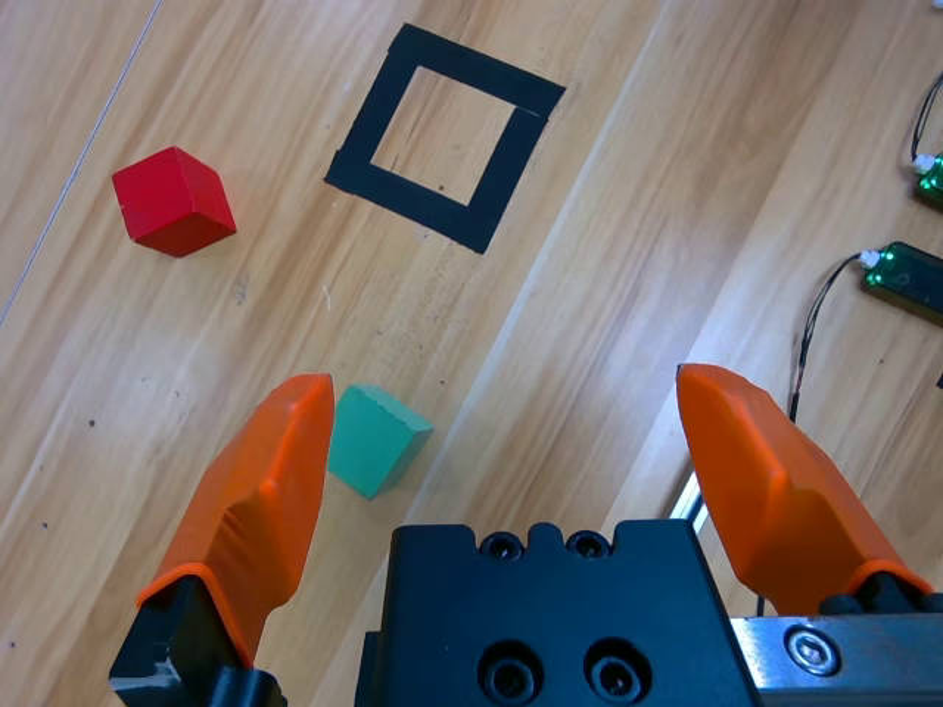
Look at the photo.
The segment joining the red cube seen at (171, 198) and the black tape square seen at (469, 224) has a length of 15.6cm.
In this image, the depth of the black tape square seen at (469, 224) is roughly 31.6cm.
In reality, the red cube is 5.6cm wide.
